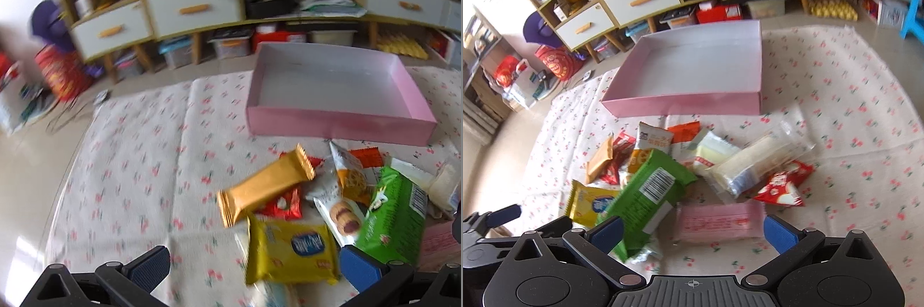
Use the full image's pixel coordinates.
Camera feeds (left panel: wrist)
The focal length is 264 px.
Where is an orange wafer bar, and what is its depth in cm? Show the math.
Pixel: (265, 190)
Edge pixels: (220, 211), (309, 160)
Size in pixels = √((309 - 220)² + (211 - 160)²) = 103 px
Physical size ≈ 10.6 cm
Distance = focal length · physical size / size in pixels = 264 · 10.6 / 103 = 27.2 cm
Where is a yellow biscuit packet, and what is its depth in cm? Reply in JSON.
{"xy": [290, 252], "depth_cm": 20.6}
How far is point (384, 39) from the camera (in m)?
1.073
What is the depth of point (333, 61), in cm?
40.2
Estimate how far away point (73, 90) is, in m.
1.098
